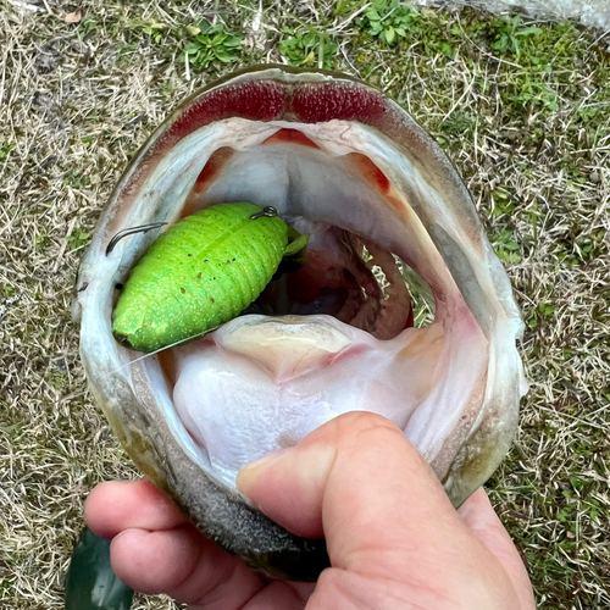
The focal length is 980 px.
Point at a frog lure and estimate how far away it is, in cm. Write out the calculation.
Pixel: (203, 275)
Opposite edges: (115, 333), (283, 221)
Size in pixels = √((283 - 115)² + (333 - 221)²) = 202 px
True size ≈ 4.9 cm
Depth = focal length × true size / size in pixels = 980 × 4.9 / 202 = 23.8 cm
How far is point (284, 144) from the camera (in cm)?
25.1
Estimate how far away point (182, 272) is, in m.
0.233
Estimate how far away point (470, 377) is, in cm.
23.3
